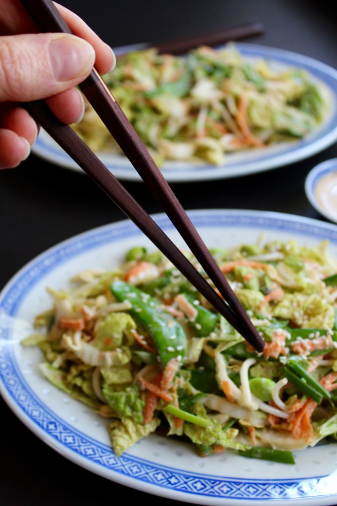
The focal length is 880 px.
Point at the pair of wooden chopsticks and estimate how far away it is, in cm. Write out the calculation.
Position in the image: (196, 40)
Opposite edges: (114, 54), (263, 29)
Apparent size = √((263 - 114)² + (54 - 29)²) = 151 px
Actual size ≈ 14.0 cm
Depth = focal length · actual size / apparent size = 880 · 14.0 / 151 = 81.6 cm
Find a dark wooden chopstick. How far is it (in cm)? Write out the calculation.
Position in the image: (126, 203)
Opposite edges: (30, 102), (253, 345)
Apparent size = √((253 - 30)² + (345 - 102)²) = 330 px
Actual size ≈ 13.6 cm
Depth = focal length · actual size / apparent size = 880 · 13.6 / 330 = 36.3 cm
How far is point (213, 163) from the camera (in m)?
0.610
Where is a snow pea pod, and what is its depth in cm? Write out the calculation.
Position in the image: (153, 321)
Opposite edges: (119, 280), (183, 358)
Apparent size = √((183 - 119)² + (358 - 280)²) = 101 px
Actual size ≈ 4.9 cm
Depth = focal length · actual size / apparent size = 880 · 4.9 / 101 = 42.7 cm
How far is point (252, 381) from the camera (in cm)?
41.8
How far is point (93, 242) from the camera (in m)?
0.516
